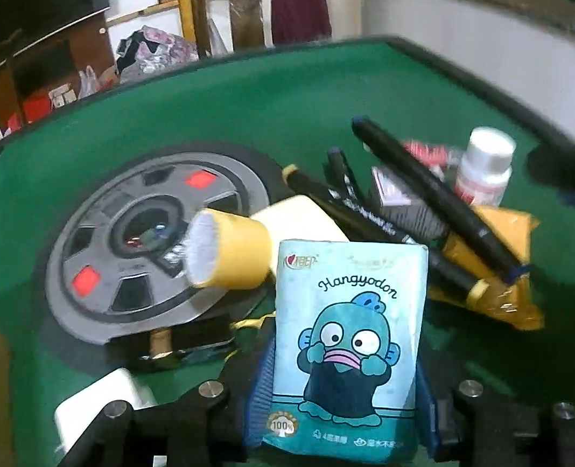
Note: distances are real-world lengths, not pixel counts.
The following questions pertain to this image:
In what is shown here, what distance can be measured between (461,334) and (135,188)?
0.886 ft

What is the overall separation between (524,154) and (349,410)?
308mm

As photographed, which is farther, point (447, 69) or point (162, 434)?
point (447, 69)

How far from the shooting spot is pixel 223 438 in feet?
0.203

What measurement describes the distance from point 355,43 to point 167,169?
1.510ft

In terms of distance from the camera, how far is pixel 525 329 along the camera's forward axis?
5.65 inches

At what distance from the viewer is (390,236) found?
18.3 cm

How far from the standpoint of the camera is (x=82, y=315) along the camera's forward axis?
0.183 meters

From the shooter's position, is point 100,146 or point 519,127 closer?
point 519,127

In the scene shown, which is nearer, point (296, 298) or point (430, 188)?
point (296, 298)

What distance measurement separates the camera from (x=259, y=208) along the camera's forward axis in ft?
0.760

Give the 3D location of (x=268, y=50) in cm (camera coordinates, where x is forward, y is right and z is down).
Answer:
(52.6, -4.3, -32.3)

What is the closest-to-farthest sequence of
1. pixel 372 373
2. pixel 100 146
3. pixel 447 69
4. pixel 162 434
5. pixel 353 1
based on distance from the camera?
pixel 162 434, pixel 372 373, pixel 100 146, pixel 447 69, pixel 353 1

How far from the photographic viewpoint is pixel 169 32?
159.8 cm

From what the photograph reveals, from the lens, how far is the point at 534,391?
11.8 centimetres

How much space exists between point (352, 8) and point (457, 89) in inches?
56.95

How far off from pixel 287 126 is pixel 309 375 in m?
0.270

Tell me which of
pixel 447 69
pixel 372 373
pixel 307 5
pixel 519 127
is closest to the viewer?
pixel 372 373

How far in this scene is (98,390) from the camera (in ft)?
0.408

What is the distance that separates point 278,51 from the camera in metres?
0.527

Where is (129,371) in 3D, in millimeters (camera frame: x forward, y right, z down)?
(154, -88, 73)

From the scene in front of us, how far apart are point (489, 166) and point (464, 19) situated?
126.8 cm

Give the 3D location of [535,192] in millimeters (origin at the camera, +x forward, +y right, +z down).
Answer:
(221, 208, -37)
